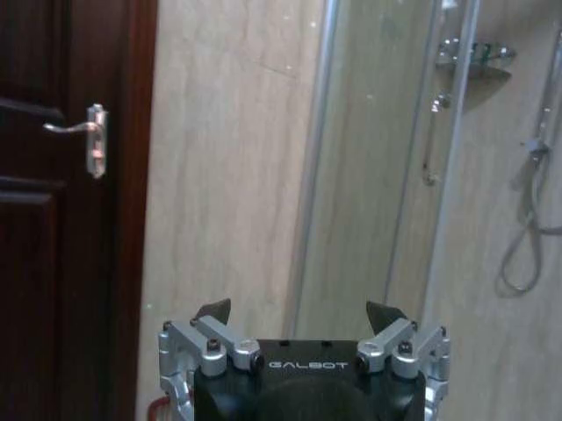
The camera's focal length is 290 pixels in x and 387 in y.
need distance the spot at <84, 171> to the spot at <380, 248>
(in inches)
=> Somewhere around 32.1 inches.
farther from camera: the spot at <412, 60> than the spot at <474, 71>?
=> nope
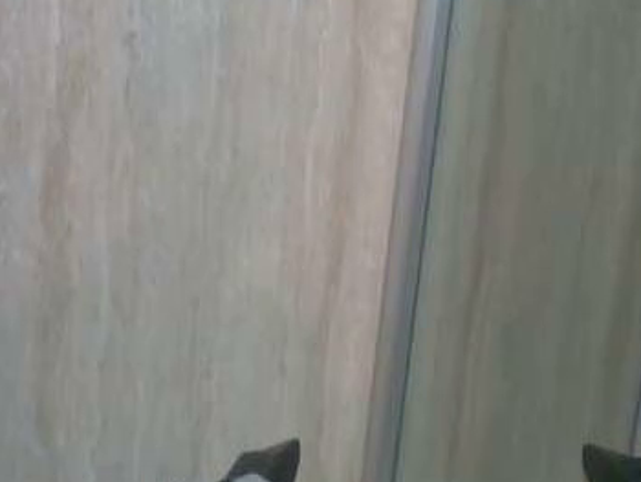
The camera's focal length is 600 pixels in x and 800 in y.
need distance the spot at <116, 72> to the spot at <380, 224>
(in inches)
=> Somewhere around 14.0 inches.
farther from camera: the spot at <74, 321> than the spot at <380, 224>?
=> nope
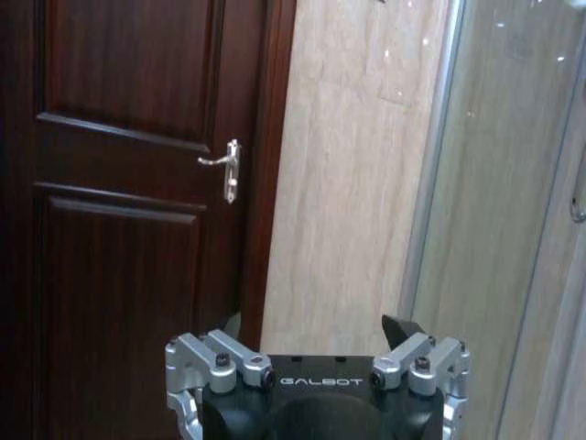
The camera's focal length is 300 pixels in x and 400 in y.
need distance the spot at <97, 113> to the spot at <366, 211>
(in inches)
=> Somewhere around 32.7 inches.
